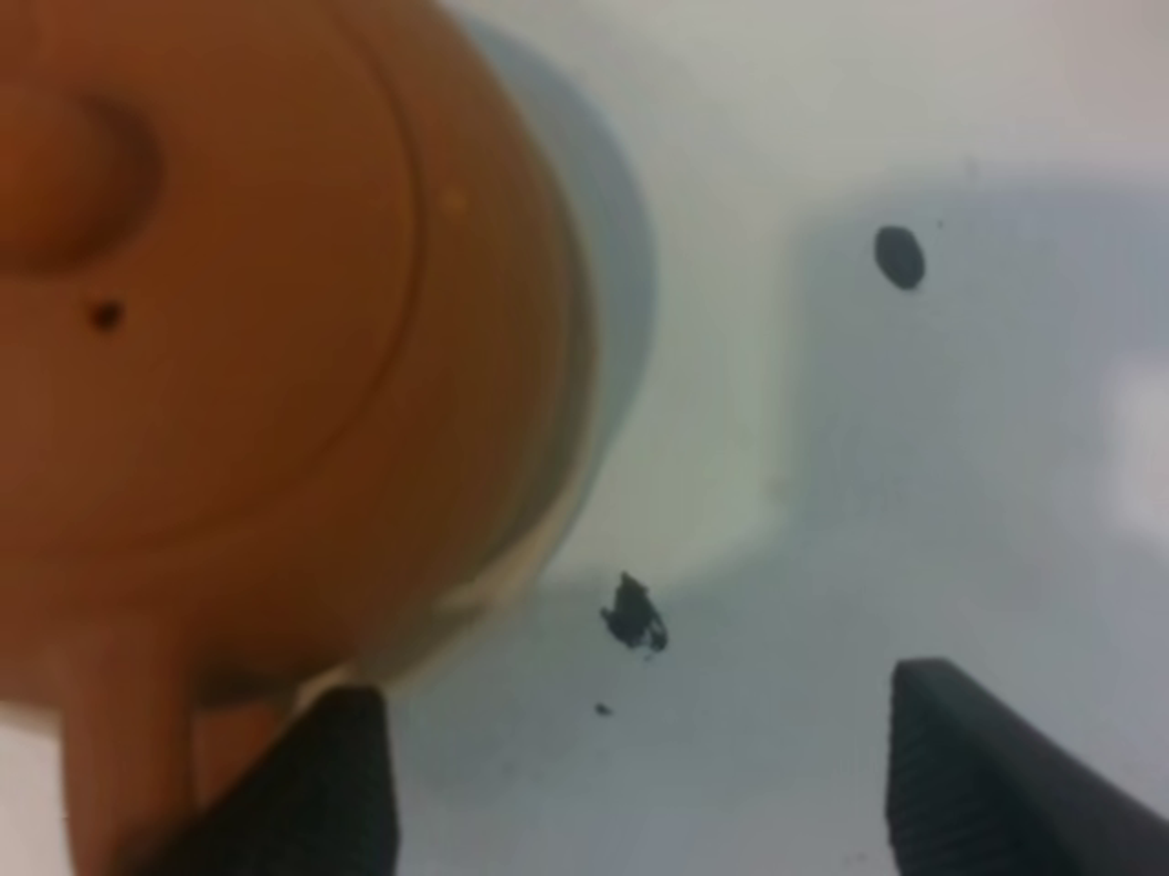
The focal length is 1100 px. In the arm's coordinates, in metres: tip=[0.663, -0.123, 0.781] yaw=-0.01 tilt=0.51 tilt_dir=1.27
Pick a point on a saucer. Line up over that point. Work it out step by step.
Saucer: at (506, 577)
Spot straight below the gripper: (573, 687)
Error right in the image ≈ -0.009 m
Error up in the image ≈ 0.016 m
Image right, in the arm's axes = (cos(yaw), sin(yaw)) = (cos(-0.01), sin(-0.01)) = (1.000, -0.010)
Image up, in the arm's axes = (-sin(yaw), cos(yaw)) = (0.010, 1.000)
Move = error right × image right + error up × image up = -0.009 × (1.000, -0.010) + 0.016 × (0.010, 1.000) = (-0.009, 0.016) m
Target = tip + move = (0.663, -0.123) + (-0.009, 0.016) = (0.654, -0.107) m
Length of the move = √((-0.009)² + 0.016²) = 0.018 m
Lined up before the move (within 0.02 m)? 0.018 < 0.02, so yes
